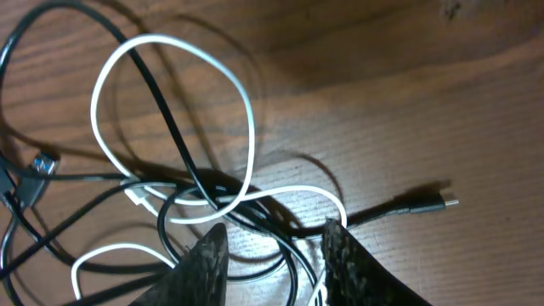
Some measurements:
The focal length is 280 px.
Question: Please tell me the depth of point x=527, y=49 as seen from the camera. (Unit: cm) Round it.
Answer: Looks like 14 cm.

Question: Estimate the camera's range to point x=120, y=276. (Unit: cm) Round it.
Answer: 20 cm or so.

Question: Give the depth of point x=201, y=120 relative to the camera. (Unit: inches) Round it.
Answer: Estimated at 6 in.

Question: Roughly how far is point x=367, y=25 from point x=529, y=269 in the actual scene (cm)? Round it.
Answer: Best guess: 17 cm.

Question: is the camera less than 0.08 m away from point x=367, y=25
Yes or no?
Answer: No.

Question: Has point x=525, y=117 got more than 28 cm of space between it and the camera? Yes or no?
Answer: No.

